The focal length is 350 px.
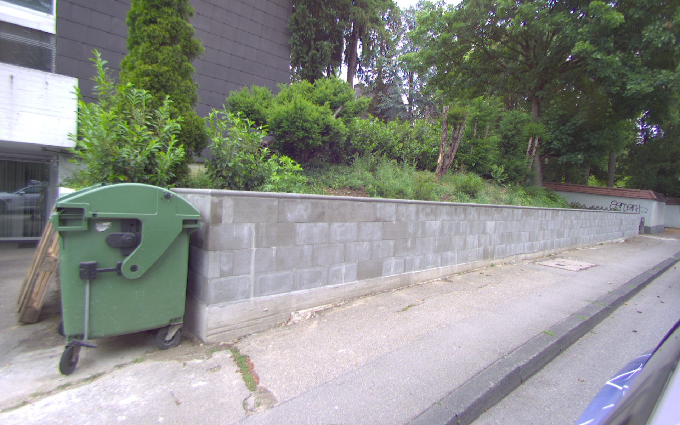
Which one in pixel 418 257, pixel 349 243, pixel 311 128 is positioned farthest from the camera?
pixel 311 128

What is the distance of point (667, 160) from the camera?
19.0 metres

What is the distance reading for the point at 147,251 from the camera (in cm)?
287

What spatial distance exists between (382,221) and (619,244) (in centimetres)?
1183

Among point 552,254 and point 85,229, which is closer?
point 85,229

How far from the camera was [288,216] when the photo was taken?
12.6ft

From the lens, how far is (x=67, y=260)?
2.66 metres

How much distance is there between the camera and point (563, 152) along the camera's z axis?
17930 mm

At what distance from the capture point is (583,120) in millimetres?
16046

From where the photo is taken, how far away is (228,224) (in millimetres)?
3409

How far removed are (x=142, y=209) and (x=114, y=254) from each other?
1.30 ft

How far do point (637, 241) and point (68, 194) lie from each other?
17.9 meters

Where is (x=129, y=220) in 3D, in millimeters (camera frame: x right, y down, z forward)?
(-1657, 96, 2822)

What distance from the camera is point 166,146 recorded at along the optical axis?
4739mm

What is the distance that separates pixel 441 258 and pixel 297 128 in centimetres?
327

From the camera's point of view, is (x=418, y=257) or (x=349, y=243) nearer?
(x=349, y=243)

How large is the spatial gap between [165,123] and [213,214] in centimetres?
186

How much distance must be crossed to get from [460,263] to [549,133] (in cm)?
1424

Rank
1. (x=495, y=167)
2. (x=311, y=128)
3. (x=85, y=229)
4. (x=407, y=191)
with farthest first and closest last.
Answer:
(x=495, y=167) → (x=407, y=191) → (x=311, y=128) → (x=85, y=229)

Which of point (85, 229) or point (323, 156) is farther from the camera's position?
point (323, 156)

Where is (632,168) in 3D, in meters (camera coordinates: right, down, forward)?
(17.69, -2.31, 20.92)

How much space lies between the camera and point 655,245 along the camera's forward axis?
12534 millimetres

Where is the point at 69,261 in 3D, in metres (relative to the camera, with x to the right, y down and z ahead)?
(-1.99, 0.38, 2.63)
